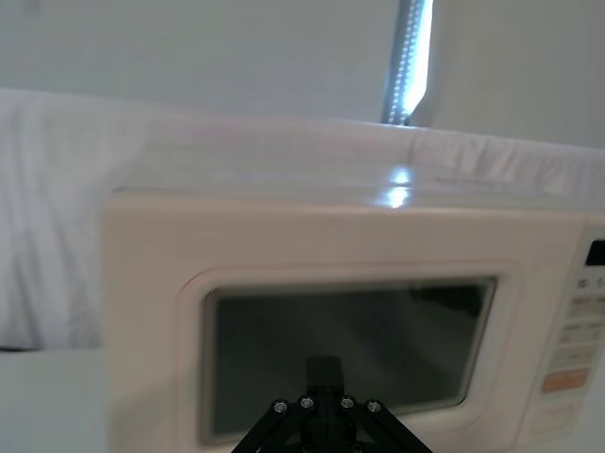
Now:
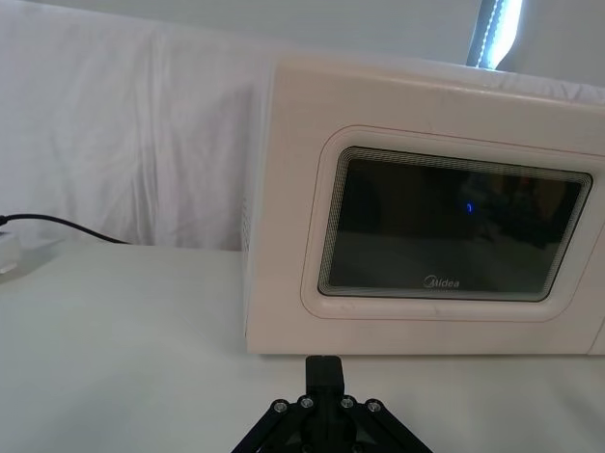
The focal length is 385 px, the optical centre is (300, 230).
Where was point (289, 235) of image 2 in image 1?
[151, 395]
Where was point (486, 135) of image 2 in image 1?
[376, 256]
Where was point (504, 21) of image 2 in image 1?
[414, 69]
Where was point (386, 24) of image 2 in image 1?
[299, 74]
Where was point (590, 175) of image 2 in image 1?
[493, 279]
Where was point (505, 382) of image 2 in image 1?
out of view
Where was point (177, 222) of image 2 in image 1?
[68, 312]
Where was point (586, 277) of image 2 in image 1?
[501, 374]
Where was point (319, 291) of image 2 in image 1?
[201, 443]
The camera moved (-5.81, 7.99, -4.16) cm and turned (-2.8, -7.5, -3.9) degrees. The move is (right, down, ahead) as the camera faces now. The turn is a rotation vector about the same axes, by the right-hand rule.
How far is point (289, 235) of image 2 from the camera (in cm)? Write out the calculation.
In image 1: (151, 395)
Lens distortion: small
With the camera's turn undone = (151, 395) rotated by (2.8, 7.5, 3.9) degrees = (199, 359)
Disparity in y = 359 - 235 = 124 px
Pixels from centre = 359 - 230 = 129 px
Depth = (focal length * move down - pixels from centre * move ahead) / disparity = (385 * 7.99 - 129 * (-4.16)) / 124 = (3076.15 - (-536.64)) / 124 = 3612.79 / 124 = 29.1 cm
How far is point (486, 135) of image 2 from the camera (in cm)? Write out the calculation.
In image 1: (376, 256)
Lens distortion: small
With the camera's turn undone = (376, 256) rotated by (2.8, 7.5, 3.9) degrees = (428, 245)
Disparity in y = 245 - 135 = 110 px
Pixels from centre = 245 - 230 = 15 px
Depth = (focal length * move down - pixels from centre * move ahead) / disparity = (385 * 7.99 - 15 * (-4.16)) / 110 = (3076.15 - (-62.4)) / 110 = 3138.55 / 110 = 28.5 cm
